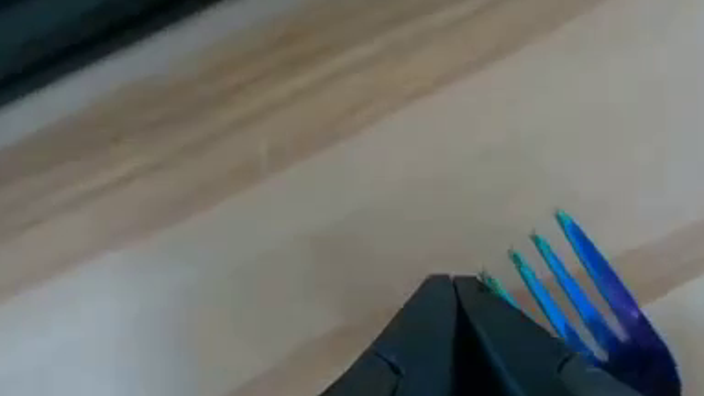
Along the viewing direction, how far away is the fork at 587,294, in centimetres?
It's 11.8 centimetres away.
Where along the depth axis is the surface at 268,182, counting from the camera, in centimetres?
Looks like 12.7 centimetres.
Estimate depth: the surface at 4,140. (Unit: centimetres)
I'd say 13.3 centimetres.
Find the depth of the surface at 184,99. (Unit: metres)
The surface at 184,99 sits about 0.130 metres away.
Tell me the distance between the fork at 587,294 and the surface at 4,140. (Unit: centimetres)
It's about 12.7 centimetres.
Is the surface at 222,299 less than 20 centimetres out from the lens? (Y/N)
Y.
